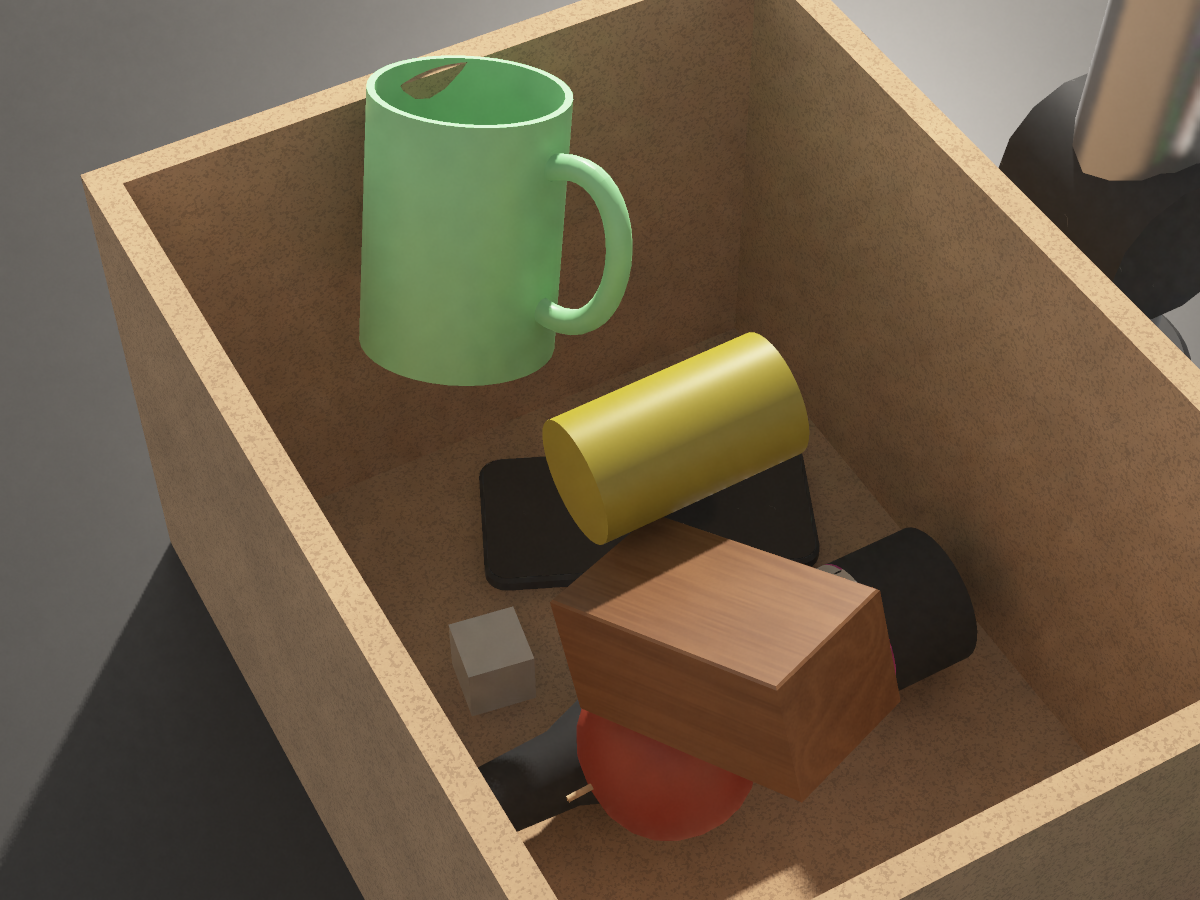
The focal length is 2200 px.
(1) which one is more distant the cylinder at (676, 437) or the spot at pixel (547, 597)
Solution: spot at pixel (547, 597)
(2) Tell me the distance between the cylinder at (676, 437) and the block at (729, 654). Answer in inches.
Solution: 3.4
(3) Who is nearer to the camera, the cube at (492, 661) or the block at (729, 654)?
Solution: block
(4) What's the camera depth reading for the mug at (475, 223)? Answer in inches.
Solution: 32.0
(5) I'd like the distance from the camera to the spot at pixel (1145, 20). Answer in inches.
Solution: 33.4
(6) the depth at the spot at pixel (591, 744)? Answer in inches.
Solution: 31.5
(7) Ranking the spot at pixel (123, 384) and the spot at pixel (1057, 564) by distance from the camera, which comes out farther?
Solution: spot at pixel (123, 384)
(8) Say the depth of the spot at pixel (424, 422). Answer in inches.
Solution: 39.3
